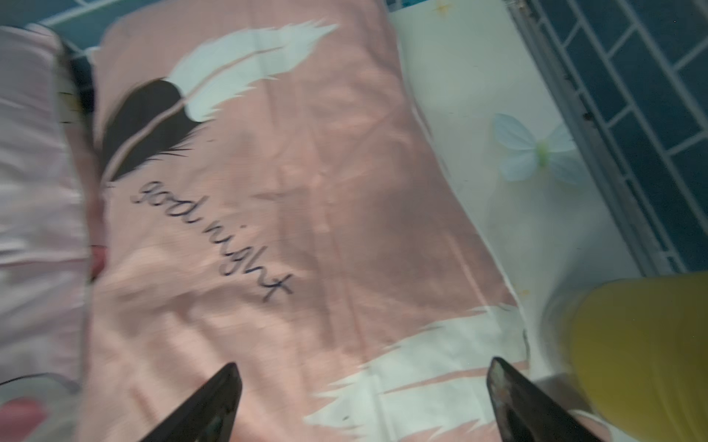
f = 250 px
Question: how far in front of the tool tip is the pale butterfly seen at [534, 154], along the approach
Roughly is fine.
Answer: About 0.24 m.

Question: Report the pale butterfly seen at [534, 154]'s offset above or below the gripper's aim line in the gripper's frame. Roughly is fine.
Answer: 0.03 m up.

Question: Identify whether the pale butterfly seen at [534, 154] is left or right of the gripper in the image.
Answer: Right.

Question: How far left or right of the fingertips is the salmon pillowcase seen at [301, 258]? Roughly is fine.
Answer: 0.04 m to the left.

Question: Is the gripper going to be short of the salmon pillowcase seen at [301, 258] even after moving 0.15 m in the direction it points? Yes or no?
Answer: No.

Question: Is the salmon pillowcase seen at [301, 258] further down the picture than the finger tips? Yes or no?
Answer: No.

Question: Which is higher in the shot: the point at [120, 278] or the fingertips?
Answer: The point at [120, 278].

